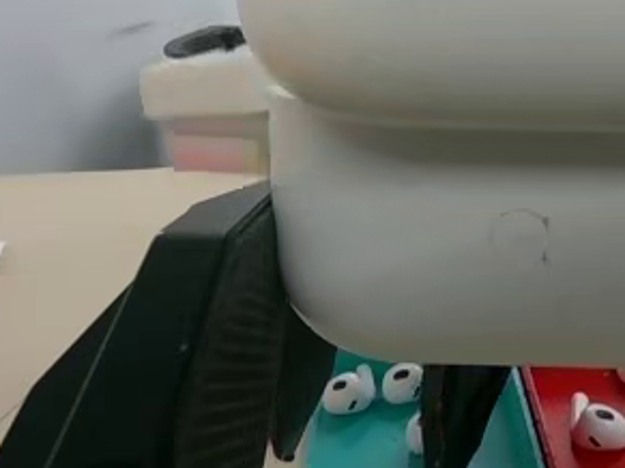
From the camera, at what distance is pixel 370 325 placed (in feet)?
0.29

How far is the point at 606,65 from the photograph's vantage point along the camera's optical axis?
0.07 m

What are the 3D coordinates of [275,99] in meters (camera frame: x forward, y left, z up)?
(0.087, 0.004, 0.014)

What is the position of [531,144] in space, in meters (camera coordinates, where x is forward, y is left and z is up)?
(0.078, -0.021, 0.008)

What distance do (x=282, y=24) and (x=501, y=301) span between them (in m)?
0.04

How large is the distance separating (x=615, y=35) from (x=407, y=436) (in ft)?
0.92

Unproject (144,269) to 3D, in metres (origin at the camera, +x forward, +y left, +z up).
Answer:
(0.078, 0.014, -0.003)

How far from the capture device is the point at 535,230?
0.264ft

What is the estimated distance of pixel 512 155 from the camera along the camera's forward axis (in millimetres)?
78

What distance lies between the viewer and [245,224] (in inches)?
3.35

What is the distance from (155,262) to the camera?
79 millimetres

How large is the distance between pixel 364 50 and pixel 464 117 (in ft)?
0.04

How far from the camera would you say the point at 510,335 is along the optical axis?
0.09m

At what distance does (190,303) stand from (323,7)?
28 millimetres

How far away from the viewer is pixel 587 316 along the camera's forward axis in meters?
0.08

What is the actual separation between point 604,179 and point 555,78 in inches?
0.51

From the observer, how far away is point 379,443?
13.34 inches
